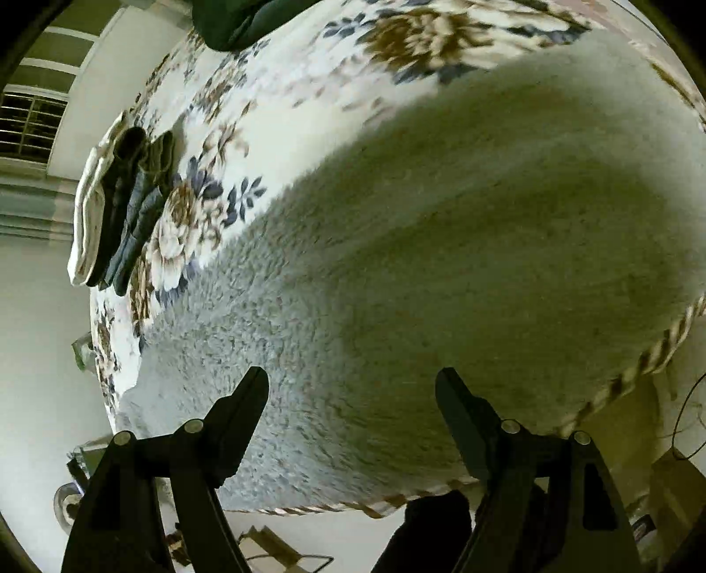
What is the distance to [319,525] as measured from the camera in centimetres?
66.6

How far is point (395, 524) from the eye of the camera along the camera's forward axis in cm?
55.3

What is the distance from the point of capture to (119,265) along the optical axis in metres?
0.31
